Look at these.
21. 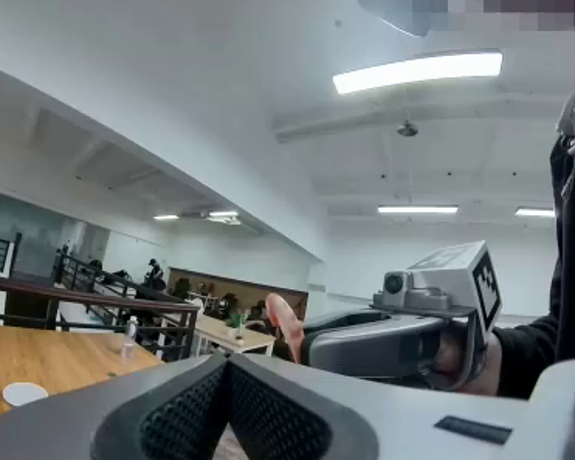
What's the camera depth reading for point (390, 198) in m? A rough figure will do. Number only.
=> 4.0
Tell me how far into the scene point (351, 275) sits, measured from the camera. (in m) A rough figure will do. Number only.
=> 4.4
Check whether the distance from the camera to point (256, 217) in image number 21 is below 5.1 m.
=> Yes.
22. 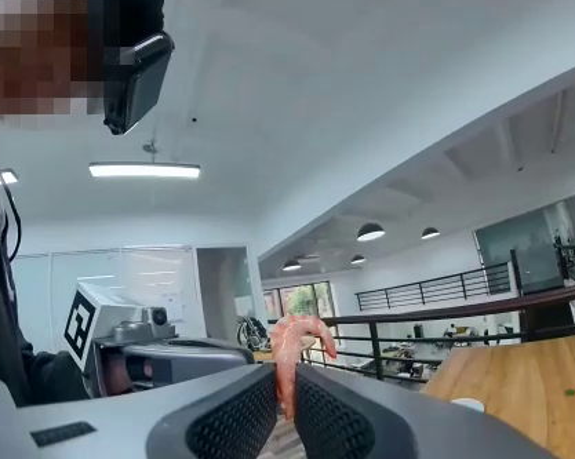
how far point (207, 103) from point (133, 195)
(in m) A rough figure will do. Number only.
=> 1.6
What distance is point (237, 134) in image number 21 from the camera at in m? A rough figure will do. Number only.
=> 2.2
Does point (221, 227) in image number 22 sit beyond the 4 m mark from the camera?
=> No.
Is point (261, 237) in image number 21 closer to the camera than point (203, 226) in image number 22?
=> No.
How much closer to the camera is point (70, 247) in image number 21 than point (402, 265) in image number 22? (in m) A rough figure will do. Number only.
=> 2.0
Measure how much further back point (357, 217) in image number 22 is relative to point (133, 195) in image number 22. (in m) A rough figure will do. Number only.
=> 2.8
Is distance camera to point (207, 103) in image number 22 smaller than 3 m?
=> Yes.
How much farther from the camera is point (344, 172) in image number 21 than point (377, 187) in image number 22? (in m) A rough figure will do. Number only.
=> 1.9
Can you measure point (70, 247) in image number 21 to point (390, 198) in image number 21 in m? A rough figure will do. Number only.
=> 7.0
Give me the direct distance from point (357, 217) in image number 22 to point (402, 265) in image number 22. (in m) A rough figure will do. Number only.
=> 2.5
